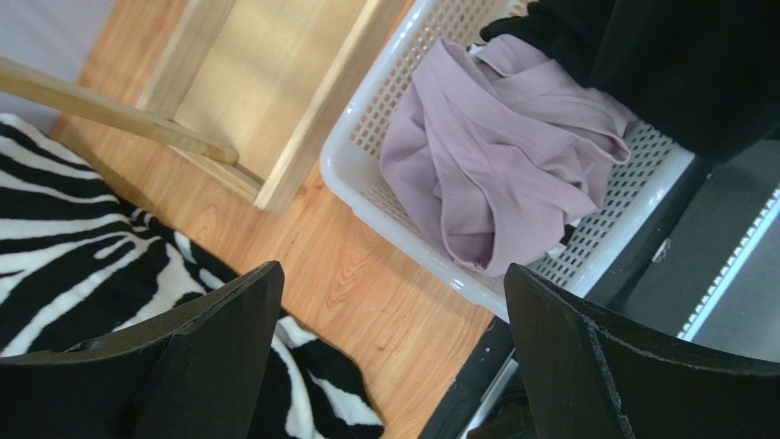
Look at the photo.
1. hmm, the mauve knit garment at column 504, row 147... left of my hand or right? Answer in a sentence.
The side of the gripper that the mauve knit garment at column 504, row 147 is on is the right.
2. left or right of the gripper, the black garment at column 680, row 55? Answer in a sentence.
Compared with the jaws, the black garment at column 680, row 55 is off to the right.
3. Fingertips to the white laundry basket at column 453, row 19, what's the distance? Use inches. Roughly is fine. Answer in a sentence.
The separation between the fingertips and the white laundry basket measures 13 inches.
